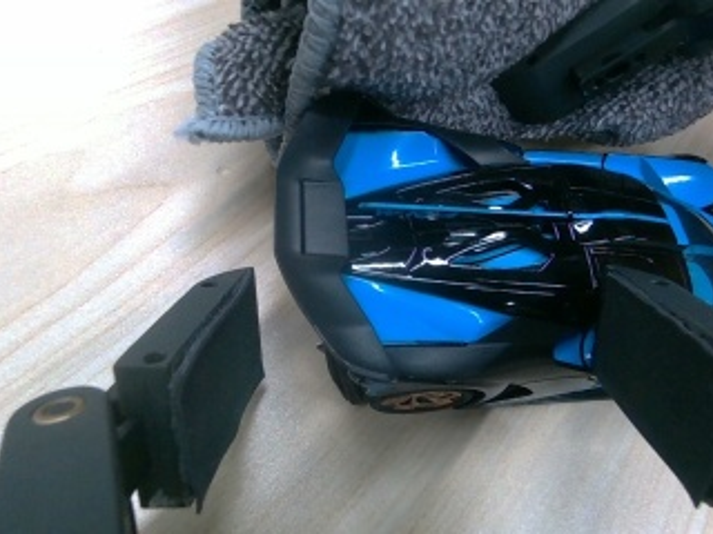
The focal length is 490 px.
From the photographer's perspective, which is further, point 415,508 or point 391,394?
point 415,508

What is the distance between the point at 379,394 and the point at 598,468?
7.1cm

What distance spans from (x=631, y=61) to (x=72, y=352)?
146 millimetres

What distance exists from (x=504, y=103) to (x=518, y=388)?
76 mm

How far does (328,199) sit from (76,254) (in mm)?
67

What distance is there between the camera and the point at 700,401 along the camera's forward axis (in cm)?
6.4

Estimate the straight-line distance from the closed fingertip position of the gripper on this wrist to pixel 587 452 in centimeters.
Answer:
5.8

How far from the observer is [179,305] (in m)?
0.079

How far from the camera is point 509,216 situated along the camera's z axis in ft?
0.298

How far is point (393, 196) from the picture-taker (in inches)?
3.59

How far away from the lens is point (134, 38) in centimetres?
15.2

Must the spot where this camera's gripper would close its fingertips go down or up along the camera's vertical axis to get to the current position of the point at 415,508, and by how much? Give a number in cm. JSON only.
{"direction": "down", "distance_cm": 4.5}

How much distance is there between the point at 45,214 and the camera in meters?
0.118

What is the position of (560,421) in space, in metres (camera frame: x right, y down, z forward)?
(0.052, 0.039, 0.120)

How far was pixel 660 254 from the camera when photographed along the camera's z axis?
92 mm

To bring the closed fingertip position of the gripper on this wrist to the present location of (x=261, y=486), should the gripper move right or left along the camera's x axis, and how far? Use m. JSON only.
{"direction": "left", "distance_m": 0.034}

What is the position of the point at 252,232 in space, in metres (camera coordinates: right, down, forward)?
(-0.027, -0.009, 0.128)

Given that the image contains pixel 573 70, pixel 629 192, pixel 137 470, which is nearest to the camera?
pixel 137 470

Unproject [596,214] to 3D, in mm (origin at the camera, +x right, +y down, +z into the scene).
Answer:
(47, -10, 92)

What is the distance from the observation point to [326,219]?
3.36 inches

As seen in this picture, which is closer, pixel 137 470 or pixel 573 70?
pixel 137 470

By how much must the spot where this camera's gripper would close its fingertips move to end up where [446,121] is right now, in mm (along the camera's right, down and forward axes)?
(8, -45, 10)

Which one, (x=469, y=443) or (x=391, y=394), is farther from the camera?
(x=469, y=443)

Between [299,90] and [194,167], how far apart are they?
0.053 meters

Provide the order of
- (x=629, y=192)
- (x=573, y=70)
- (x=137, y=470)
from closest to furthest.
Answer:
1. (x=137, y=470)
2. (x=629, y=192)
3. (x=573, y=70)

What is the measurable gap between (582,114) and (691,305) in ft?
0.258

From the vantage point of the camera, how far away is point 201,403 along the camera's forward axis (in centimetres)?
7.0
